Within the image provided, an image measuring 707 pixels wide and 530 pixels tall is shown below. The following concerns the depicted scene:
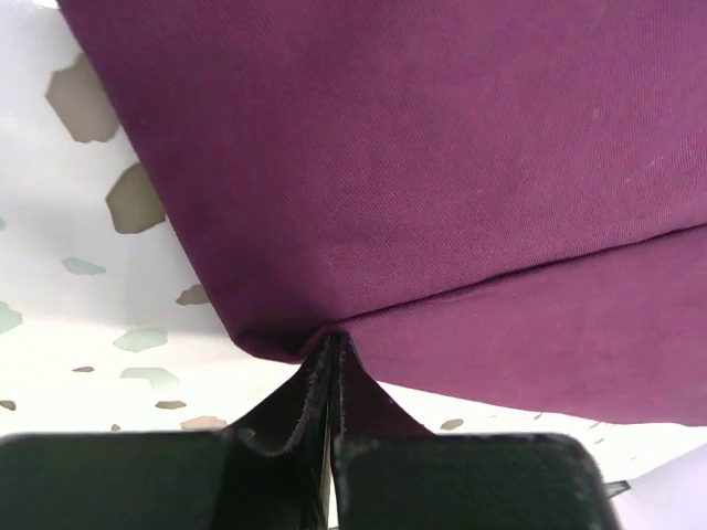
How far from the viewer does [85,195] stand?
0.087 metres

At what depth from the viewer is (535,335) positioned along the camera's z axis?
0.179 metres

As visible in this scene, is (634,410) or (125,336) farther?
(634,410)

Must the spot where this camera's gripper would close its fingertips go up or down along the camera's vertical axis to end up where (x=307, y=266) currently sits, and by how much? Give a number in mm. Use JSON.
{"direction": "up", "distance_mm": 25}

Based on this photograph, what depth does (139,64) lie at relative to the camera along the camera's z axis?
0.072m

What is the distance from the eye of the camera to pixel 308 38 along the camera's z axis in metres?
0.076

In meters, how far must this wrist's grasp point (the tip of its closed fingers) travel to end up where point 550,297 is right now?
0.082

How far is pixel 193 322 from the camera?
0.123m

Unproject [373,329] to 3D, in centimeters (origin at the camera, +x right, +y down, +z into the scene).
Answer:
(0.4, 2.0, 14.4)

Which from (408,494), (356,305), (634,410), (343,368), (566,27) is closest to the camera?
(408,494)

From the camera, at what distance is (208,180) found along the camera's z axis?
92 mm

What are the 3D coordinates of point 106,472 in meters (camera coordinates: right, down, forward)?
(-0.019, 0.015, 0.031)

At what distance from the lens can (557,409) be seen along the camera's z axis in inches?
9.51

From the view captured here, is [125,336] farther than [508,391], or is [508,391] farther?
[508,391]

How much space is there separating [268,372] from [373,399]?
0.073 m

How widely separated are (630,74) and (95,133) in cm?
11.8

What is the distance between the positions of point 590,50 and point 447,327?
96 mm

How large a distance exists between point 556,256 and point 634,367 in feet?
0.414

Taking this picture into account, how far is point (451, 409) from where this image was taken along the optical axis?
0.232 meters

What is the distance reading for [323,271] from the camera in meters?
0.121

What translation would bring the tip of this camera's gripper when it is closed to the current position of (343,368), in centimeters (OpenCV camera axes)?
(0.4, 0.1, -3.8)

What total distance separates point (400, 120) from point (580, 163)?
59 mm

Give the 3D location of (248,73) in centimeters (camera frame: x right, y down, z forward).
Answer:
(-2.1, -3.6, 7.9)

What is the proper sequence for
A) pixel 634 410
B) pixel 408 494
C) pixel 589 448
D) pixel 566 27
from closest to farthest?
pixel 408 494, pixel 566 27, pixel 634 410, pixel 589 448

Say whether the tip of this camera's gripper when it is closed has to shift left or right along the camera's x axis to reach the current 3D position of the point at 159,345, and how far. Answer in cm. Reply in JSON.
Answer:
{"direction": "left", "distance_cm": 5.1}

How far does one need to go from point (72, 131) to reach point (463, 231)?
0.097 m

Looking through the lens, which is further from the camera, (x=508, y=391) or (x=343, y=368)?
(x=508, y=391)
